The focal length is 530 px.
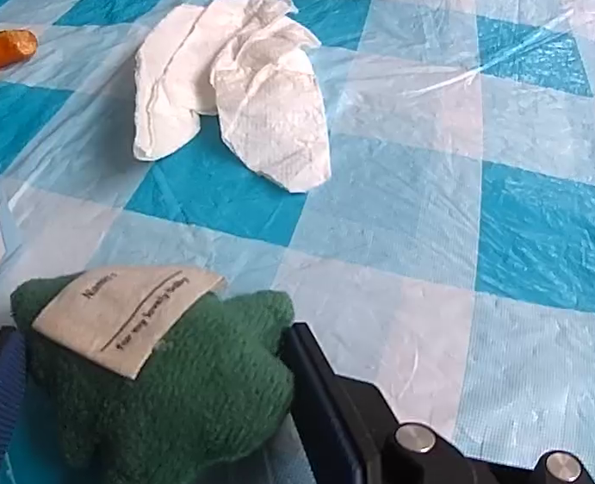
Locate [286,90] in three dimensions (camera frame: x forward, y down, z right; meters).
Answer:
(0.178, -0.052, -0.003)

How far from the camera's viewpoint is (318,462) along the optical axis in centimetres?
9.0

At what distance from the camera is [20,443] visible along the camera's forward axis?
0.356ft

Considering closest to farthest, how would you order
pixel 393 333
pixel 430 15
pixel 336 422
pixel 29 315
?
pixel 336 422
pixel 29 315
pixel 393 333
pixel 430 15

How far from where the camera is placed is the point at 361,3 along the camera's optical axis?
246 mm

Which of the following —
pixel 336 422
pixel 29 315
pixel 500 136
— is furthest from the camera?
pixel 500 136

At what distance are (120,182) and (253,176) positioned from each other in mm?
44

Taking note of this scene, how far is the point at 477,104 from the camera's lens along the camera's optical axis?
19.3 cm

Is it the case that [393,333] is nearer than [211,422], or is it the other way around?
[211,422]

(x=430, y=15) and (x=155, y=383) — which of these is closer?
(x=155, y=383)

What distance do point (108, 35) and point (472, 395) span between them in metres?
0.219

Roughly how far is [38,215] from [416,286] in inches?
4.66

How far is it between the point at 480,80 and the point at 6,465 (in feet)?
0.693

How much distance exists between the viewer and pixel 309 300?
139 mm

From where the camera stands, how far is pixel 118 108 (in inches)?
7.58

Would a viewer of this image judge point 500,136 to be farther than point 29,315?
Yes

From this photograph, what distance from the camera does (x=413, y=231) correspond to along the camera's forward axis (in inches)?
6.07

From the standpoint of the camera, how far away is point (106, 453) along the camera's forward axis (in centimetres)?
9.3

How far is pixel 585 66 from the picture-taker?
0.698 ft

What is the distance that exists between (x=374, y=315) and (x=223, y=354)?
0.167 feet

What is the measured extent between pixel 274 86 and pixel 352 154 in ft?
0.118

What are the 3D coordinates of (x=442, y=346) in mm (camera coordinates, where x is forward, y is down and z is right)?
(130, 26, 38)

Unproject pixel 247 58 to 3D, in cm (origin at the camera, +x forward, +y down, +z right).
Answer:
(19.5, -7.0, -1.7)
